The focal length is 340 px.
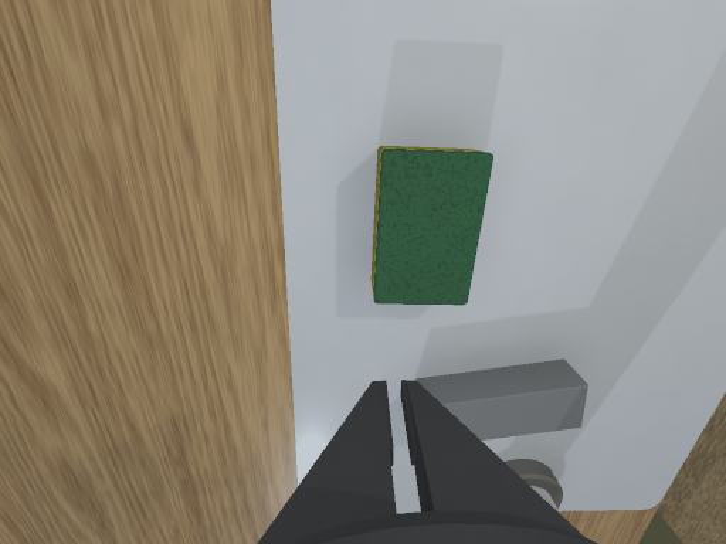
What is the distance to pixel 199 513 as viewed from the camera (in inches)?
15.02

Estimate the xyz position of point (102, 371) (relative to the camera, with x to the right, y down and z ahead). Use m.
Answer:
(-0.230, 0.088, 0.300)

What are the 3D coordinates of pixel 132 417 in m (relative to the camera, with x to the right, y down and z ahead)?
(-0.219, 0.138, 0.322)

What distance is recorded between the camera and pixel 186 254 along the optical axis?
0.260 metres

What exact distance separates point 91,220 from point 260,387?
18.9 cm

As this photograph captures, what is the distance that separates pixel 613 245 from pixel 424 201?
0.559ft

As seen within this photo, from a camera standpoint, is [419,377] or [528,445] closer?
[419,377]

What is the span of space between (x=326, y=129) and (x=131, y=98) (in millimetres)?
125

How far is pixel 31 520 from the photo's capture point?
37.5 centimetres

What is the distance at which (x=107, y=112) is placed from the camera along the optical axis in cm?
21.9

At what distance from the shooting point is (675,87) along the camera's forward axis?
0.224 meters

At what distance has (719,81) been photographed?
0.734 feet

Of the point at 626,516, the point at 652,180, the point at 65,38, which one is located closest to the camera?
the point at 65,38

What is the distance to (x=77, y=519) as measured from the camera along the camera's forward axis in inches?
14.86

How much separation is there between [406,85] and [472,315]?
184 millimetres

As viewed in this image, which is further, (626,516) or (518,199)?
(626,516)

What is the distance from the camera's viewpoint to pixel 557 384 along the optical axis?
0.283 meters
